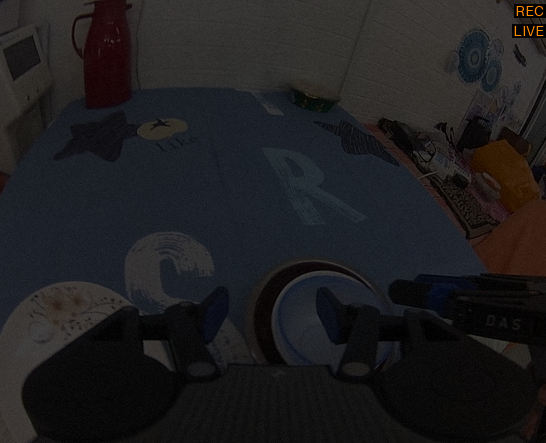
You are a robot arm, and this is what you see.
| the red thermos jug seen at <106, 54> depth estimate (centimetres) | 44 |
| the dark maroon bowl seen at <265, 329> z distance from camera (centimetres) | 20 |
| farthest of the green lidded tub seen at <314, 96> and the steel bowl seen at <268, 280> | green lidded tub |
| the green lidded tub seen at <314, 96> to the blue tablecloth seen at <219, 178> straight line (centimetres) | 43 |
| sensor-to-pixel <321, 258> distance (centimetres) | 26 |
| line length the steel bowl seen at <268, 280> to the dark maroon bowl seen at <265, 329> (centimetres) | 5 |
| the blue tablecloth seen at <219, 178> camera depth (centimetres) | 39 |
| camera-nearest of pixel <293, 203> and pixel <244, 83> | pixel <293, 203> |
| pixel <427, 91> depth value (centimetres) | 91 |
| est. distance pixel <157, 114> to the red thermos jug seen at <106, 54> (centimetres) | 23 |
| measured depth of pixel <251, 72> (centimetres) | 71 |
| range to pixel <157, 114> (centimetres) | 51 |
